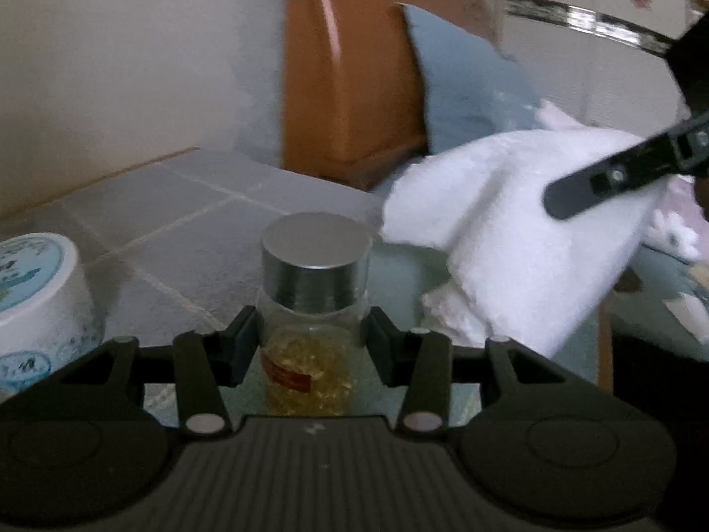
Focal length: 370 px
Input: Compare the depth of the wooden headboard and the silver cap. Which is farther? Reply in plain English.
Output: I think the wooden headboard.
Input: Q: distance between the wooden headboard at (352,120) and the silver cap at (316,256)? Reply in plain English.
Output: They're about 44.5 centimeters apart.
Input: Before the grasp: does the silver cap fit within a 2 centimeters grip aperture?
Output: no
